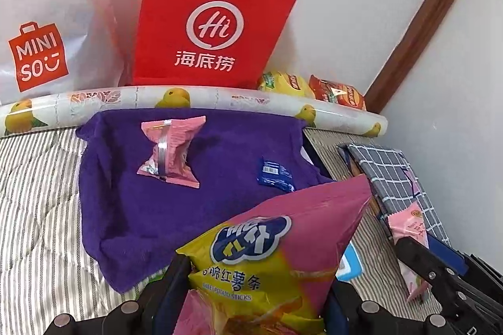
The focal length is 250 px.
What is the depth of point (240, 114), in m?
0.38
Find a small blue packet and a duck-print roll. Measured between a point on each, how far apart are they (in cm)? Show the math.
Small blue packet: at (275, 174), depth ~ 34.7 cm
Duck-print roll: at (182, 100), depth ~ 32.9 cm
Difference in the image plane ~ 17.4 cm
Depth difference = 34.7 - 32.9 = 1.8 cm
Straight-line distance = sqrt(difference in the image plane**2 + depth difference**2) = sqrt(17.4**2 + 1.8**2) = 17.5 cm
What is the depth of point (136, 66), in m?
0.31
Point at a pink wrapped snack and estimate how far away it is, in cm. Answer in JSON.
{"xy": [169, 151], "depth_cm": 26.2}
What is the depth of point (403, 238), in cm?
14.9
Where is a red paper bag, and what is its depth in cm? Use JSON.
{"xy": [213, 20], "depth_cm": 28.3}
